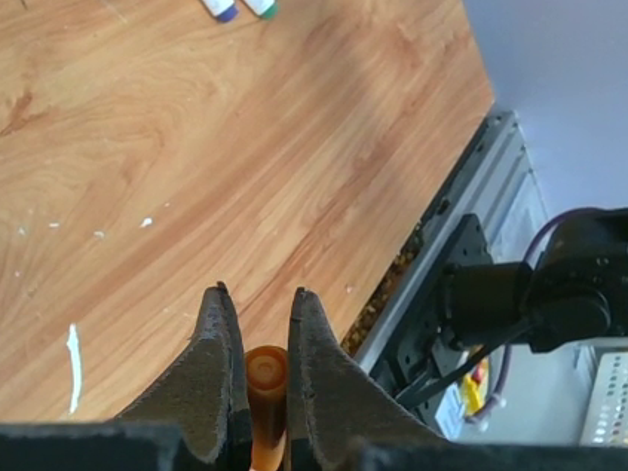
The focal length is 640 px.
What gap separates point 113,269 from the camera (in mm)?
266

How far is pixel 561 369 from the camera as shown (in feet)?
2.46

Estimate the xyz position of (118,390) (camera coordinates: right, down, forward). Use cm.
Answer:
(-8.1, 6.3, 26.0)

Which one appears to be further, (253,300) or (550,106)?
(550,106)

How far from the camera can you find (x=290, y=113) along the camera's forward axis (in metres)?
0.38

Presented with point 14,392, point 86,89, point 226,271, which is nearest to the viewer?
point 14,392

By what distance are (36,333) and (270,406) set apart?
16.1 cm

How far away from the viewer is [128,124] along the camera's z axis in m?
0.28

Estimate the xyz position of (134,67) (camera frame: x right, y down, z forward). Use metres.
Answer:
(-0.083, -0.077, 0.289)

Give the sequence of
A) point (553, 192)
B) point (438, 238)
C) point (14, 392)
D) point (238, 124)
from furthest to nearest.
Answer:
point (553, 192), point (438, 238), point (238, 124), point (14, 392)

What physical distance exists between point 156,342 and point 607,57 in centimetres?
57.9

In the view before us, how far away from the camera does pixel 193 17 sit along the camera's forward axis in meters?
0.32

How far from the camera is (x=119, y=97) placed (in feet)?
0.92

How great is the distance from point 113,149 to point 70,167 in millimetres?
24

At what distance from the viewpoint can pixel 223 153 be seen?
33.0cm

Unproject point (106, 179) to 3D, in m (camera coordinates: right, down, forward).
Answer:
(-0.089, -0.024, 0.268)

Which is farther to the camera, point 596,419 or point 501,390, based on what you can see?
point 596,419

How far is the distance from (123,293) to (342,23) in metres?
0.27

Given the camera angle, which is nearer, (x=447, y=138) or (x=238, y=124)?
(x=238, y=124)

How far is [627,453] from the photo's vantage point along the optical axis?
1.39 inches

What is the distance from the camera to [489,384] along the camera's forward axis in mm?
556

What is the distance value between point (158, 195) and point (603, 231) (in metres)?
0.31

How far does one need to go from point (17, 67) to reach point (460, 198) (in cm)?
42.4
